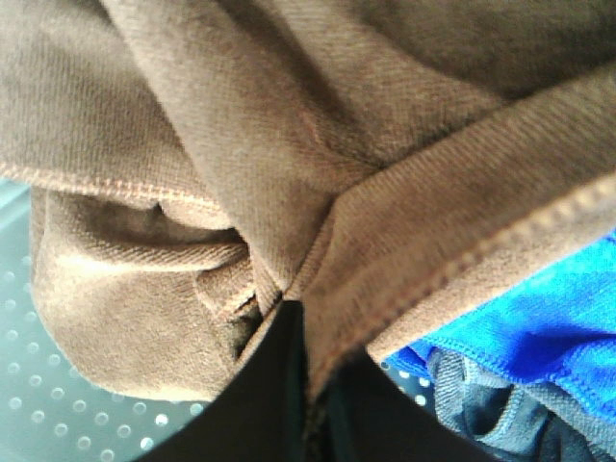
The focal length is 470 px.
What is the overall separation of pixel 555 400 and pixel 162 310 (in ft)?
0.523

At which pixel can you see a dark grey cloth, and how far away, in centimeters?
(481, 415), 21.7 centimeters

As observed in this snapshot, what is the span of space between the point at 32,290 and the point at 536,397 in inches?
8.00

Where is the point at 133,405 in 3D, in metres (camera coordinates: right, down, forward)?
(-0.073, 0.083, 0.203)

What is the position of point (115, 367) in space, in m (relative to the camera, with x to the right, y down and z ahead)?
(-0.076, 0.063, 0.191)

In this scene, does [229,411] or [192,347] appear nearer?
[229,411]

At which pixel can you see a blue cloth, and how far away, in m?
[539,326], 0.178 m

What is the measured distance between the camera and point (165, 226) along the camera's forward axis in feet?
0.569

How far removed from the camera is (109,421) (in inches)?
7.73

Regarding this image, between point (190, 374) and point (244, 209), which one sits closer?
point (244, 209)

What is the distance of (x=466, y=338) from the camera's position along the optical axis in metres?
0.195

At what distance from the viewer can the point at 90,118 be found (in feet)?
0.447

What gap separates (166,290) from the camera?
0.181 m

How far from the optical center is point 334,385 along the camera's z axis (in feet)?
0.261

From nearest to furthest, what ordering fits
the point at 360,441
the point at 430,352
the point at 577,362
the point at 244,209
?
the point at 360,441 < the point at 244,209 < the point at 577,362 < the point at 430,352

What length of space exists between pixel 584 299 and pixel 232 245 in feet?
0.408

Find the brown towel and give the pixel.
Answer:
[289,145]

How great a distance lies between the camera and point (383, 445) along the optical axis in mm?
62

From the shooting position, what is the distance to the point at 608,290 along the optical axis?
0.160m

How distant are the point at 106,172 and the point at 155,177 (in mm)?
13
